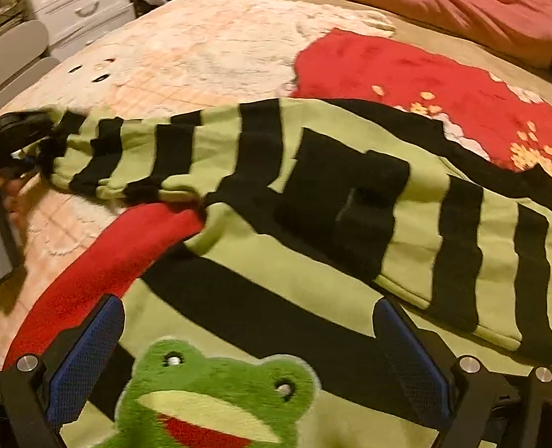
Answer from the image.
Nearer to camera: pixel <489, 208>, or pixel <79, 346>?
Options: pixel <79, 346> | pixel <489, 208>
pixel <79, 346>
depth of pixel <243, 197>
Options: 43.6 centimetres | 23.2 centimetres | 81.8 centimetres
23.2 centimetres
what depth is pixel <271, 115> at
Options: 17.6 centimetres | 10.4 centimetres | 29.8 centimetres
29.8 centimetres
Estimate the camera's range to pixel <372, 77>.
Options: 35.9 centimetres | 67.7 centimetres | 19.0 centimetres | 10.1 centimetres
35.9 centimetres
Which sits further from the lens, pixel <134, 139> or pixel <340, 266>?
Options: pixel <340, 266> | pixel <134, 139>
pixel <134, 139>
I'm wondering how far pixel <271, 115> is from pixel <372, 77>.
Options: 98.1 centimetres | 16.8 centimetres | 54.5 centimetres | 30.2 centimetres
16.8 centimetres
